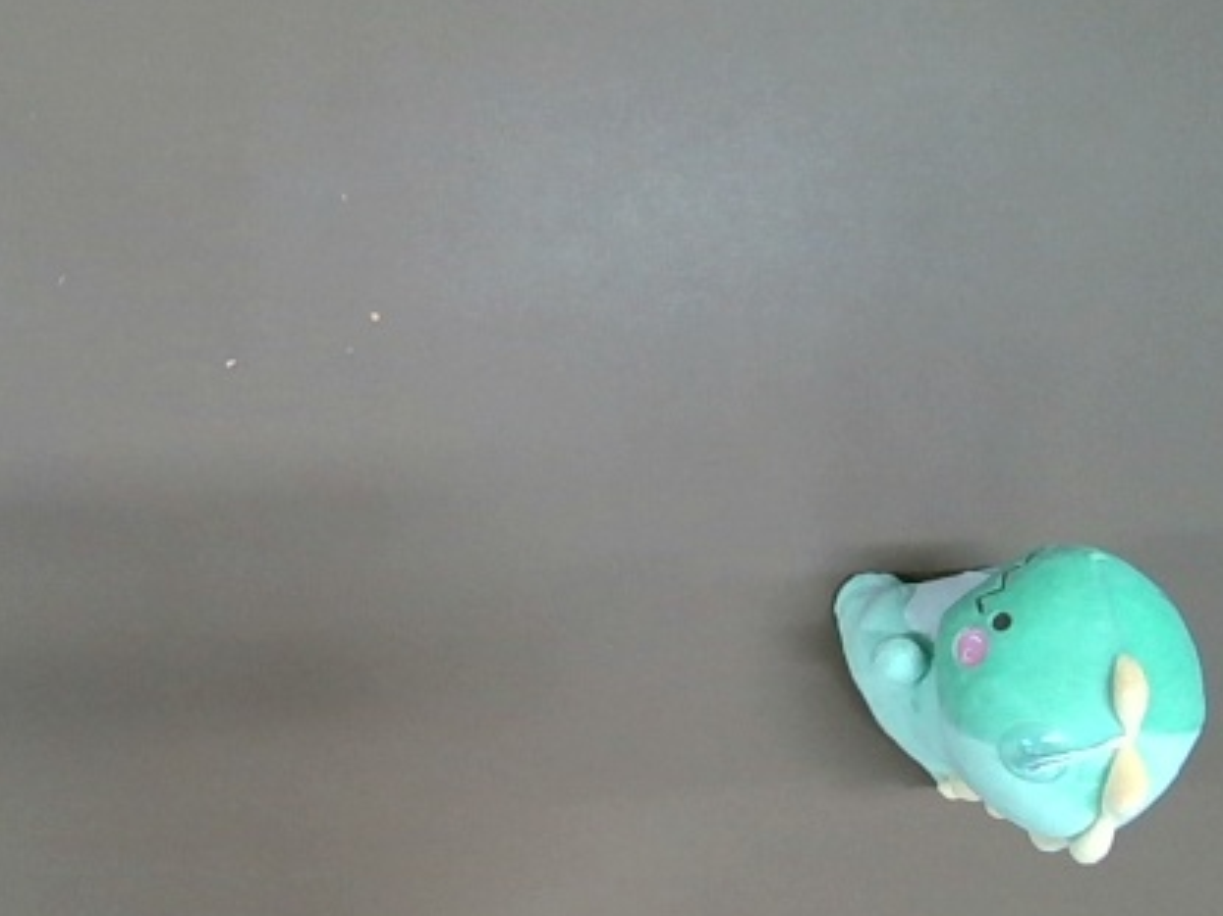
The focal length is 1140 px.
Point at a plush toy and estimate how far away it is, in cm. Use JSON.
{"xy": [1041, 678], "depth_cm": 46.0}
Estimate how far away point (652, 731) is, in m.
0.645
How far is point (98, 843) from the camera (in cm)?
66.5
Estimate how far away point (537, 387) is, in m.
0.608
